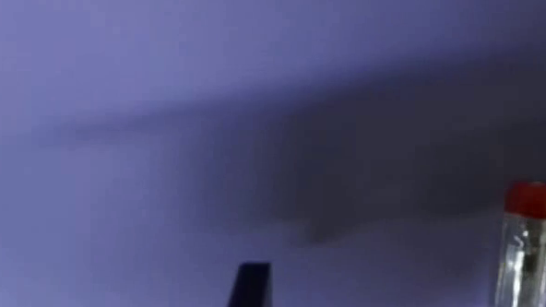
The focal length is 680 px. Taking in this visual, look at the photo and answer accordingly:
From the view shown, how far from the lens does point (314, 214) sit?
0.644 ft

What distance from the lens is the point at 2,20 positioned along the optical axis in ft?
0.64

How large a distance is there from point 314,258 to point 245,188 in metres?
0.03

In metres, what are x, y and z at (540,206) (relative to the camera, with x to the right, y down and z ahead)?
(0.073, 0.015, 0.179)

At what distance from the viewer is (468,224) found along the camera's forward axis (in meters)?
0.20

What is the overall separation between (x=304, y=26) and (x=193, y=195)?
5.7cm

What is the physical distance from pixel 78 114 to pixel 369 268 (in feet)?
0.31

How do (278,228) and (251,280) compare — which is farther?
(278,228)

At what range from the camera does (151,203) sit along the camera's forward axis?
7.79 inches

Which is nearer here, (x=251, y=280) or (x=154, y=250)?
(x=251, y=280)

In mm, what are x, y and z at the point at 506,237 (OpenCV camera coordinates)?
(67, 24, 187)

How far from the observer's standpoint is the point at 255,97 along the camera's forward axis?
0.19 meters

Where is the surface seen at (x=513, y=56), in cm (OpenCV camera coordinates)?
(6.8, -2.7, 19.0)

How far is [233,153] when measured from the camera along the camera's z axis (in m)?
0.20

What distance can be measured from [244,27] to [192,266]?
7.0cm

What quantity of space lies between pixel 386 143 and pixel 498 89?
35mm

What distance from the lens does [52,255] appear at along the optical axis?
200 millimetres

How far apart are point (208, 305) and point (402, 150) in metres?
0.07

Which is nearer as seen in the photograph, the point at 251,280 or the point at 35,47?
the point at 251,280

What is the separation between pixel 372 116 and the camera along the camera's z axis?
0.634 ft

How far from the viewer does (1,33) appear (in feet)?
0.64
